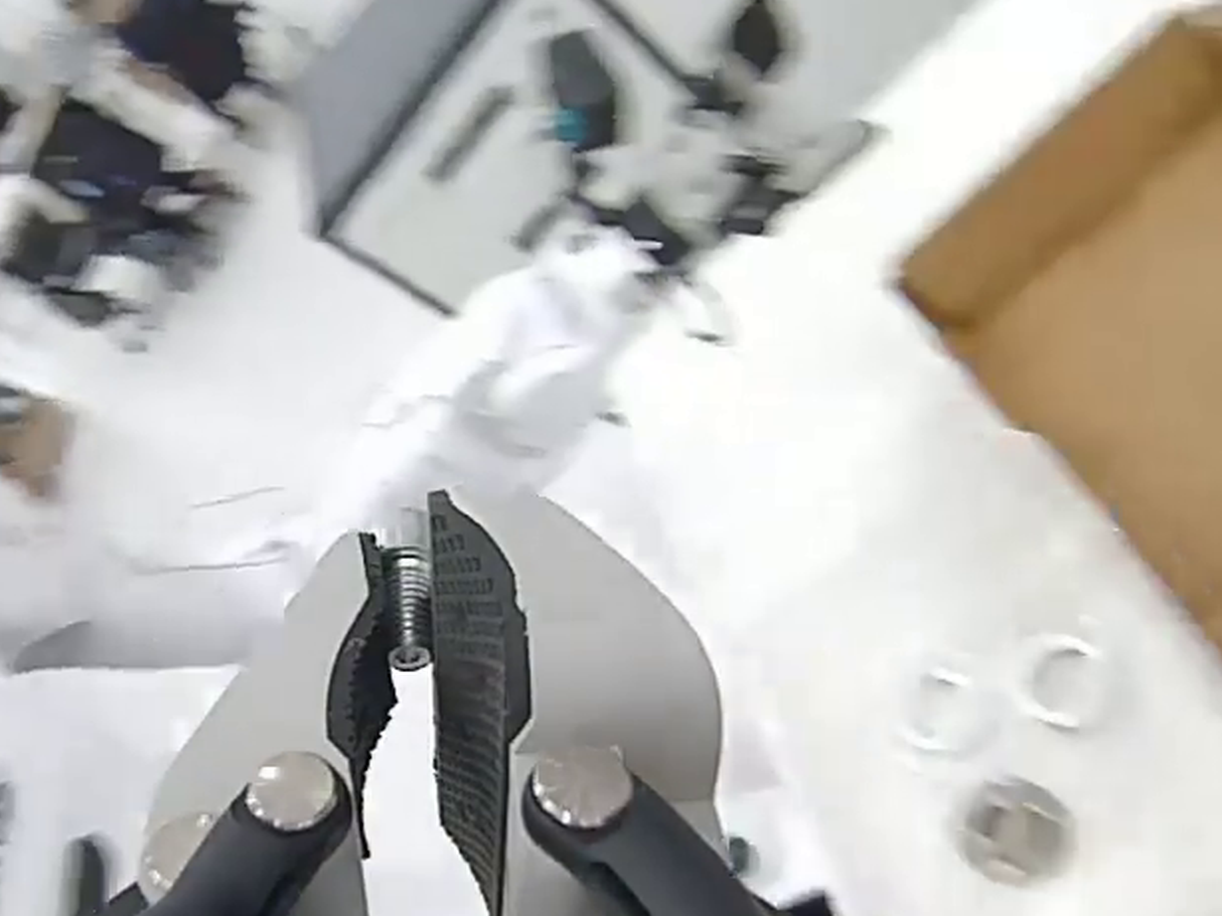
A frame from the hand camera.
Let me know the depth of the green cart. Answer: There isn't a green cart in this view.
